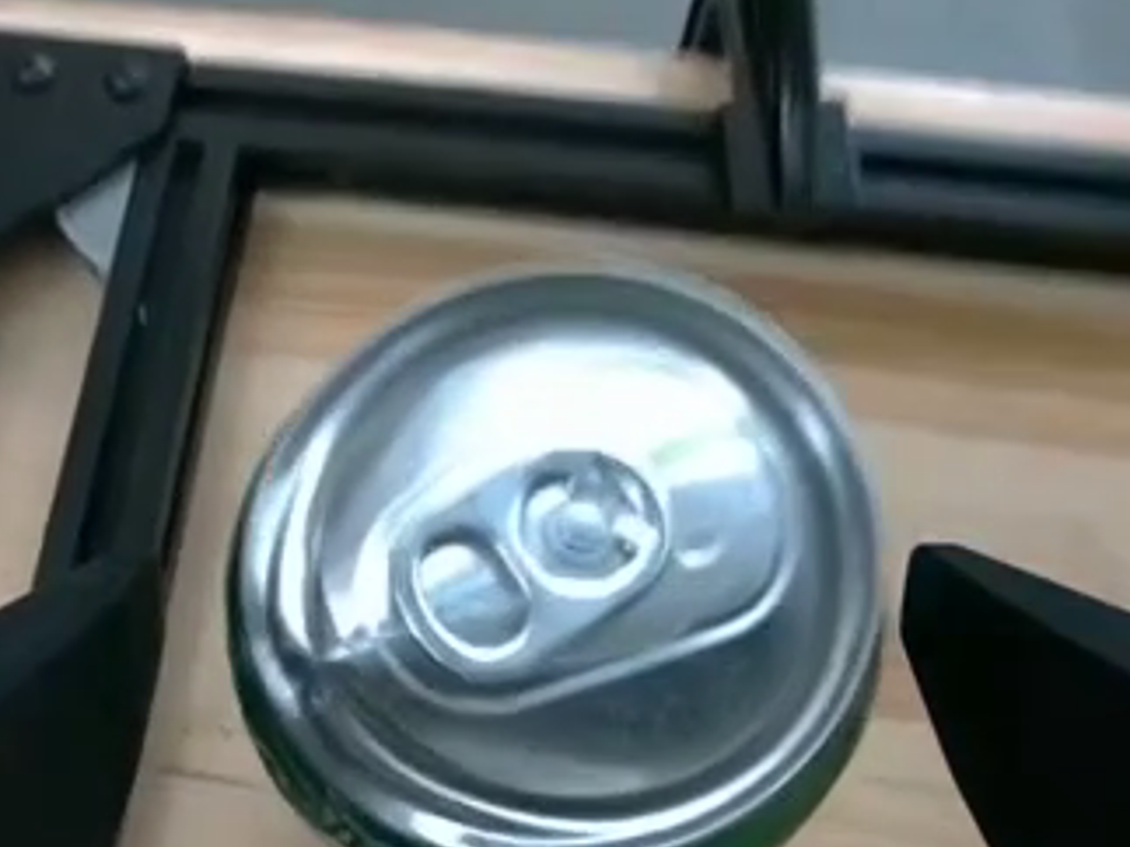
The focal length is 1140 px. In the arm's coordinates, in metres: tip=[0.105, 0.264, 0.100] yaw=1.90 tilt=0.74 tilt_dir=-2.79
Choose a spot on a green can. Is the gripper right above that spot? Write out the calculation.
Green can: pixel (547, 600)
Where the gripper would land: (545, 602)
Gap right in the picture ≈ 0.000 m
Gap up in the picture ≈ 0.000 m
Picture right, in the arm's axes = (cos(yaw), sin(yaw)) = (cos(1.90), sin(1.90)) = (-0.323, 0.946)
Picture up, in the arm's axes = (-sin(yaw), cos(yaw)) = (-0.946, -0.323)
Move = gap right · picture right + gap up · picture up = 0.000 · (-0.323, 0.946) + 0.000 · (-0.946, -0.323) = (0.000, 0.000) m
Goal = tip + move = (0.105, 0.264) + (0.000, 0.000) = (0.105, 0.264) m
Length of the move = √(0.000² + 0.000²) = 0.000 m
Lined up (within 0.02 m)? 0.000 < 0.02, so yes
